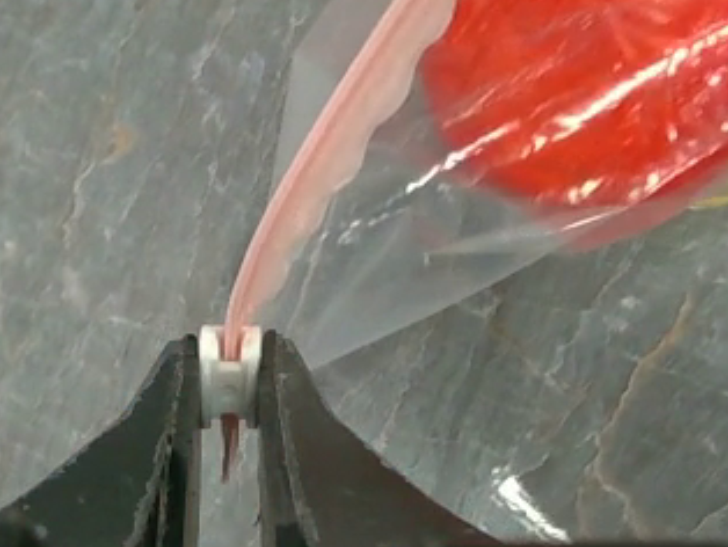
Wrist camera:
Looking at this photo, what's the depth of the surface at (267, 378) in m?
0.129
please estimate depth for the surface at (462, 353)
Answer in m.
0.394
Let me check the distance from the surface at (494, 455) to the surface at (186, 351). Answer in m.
0.271
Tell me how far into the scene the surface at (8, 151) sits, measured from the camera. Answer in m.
0.461
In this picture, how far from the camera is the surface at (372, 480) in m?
0.092
